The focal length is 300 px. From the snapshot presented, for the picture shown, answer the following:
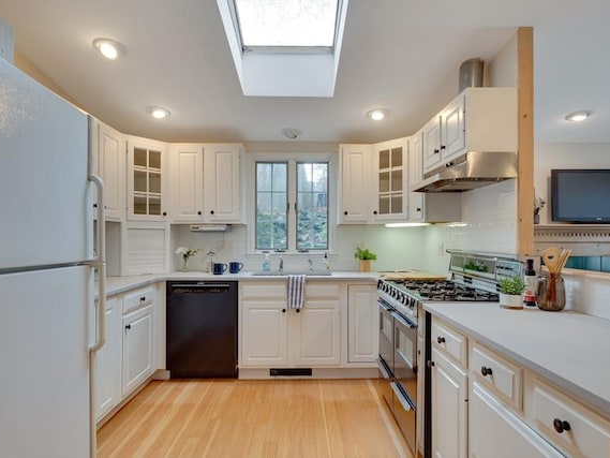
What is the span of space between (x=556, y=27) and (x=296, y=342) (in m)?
2.91

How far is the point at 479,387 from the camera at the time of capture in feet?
3.98

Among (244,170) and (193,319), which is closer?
(193,319)

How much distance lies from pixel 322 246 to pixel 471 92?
2.12 metres

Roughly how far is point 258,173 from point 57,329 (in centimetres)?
271

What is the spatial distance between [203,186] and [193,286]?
3.38ft

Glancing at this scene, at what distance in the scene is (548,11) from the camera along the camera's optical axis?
1.63 metres

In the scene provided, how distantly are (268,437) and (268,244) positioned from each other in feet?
6.31

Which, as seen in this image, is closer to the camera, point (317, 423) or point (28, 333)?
point (28, 333)

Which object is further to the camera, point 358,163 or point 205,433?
point 358,163

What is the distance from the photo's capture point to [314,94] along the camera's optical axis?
8.64ft

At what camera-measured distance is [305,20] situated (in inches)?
92.6

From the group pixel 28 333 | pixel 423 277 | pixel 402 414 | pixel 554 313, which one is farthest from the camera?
pixel 423 277

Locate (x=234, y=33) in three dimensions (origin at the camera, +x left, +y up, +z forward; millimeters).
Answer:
(527, 1457, 2261)

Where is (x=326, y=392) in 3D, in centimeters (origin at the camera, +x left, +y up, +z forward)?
(-18, -139, 258)

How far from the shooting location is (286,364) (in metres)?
2.79

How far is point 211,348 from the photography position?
109 inches

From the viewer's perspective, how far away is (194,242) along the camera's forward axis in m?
3.41

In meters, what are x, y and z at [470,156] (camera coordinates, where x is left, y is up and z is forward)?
(-0.97, 0.43, 1.76)

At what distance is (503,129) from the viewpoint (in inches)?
69.3

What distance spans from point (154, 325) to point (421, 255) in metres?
2.80

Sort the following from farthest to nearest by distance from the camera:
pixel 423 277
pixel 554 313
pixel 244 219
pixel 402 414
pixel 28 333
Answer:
1. pixel 244 219
2. pixel 423 277
3. pixel 402 414
4. pixel 554 313
5. pixel 28 333

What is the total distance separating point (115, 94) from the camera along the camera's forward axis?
8.52ft
